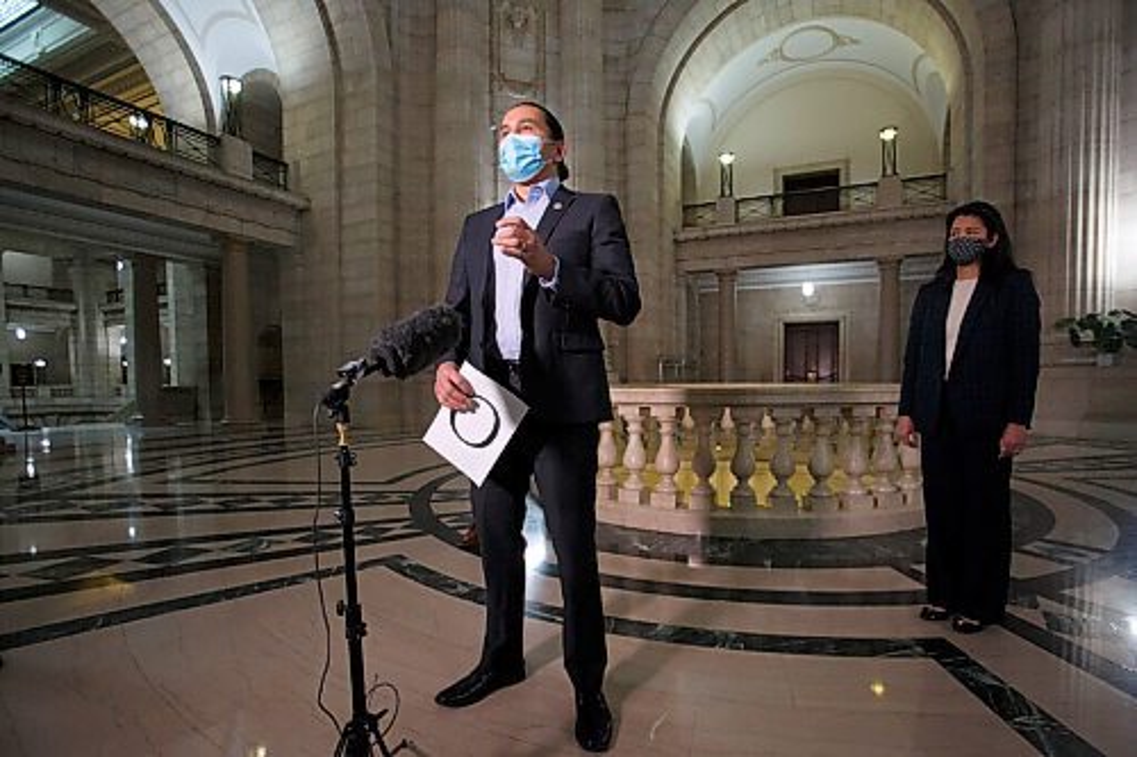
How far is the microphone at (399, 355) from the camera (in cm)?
144.4
